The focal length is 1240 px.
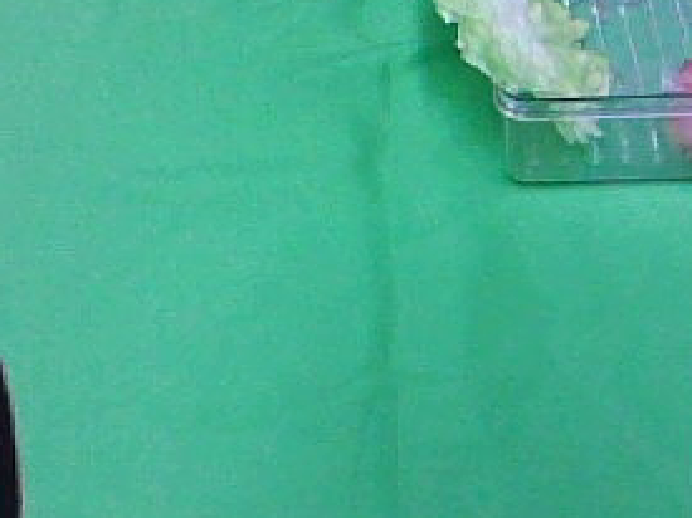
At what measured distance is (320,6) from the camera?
503mm

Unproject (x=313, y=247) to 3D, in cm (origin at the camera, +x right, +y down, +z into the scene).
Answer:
(-1.1, -0.4, 43.6)

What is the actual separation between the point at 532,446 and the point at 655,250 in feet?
0.28

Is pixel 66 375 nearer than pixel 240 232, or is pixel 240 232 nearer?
pixel 66 375

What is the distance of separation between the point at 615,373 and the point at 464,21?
124 mm

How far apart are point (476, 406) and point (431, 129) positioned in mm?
115

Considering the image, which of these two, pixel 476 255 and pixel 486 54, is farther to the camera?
pixel 476 255

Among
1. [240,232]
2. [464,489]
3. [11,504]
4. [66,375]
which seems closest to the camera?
[11,504]

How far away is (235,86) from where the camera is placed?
1.574 ft

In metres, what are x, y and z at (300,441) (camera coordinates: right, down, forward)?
(-0.014, 0.056, 0.395)

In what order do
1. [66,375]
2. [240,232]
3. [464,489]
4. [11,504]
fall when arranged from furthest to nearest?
[240,232] > [66,375] > [464,489] > [11,504]

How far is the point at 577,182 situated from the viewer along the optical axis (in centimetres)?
44.8

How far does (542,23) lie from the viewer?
455 mm

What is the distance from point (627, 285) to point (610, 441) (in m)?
0.06

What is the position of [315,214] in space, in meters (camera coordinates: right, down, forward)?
(-0.011, -0.016, 0.443)

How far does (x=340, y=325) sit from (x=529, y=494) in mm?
81

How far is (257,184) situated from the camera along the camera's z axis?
45.2 centimetres

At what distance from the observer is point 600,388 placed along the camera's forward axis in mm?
402

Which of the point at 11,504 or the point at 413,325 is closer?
the point at 11,504

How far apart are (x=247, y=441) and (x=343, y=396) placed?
33mm

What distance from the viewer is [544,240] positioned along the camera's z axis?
0.43 m

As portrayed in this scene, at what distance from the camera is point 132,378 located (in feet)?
1.34

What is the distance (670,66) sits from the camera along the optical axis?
0.48 meters
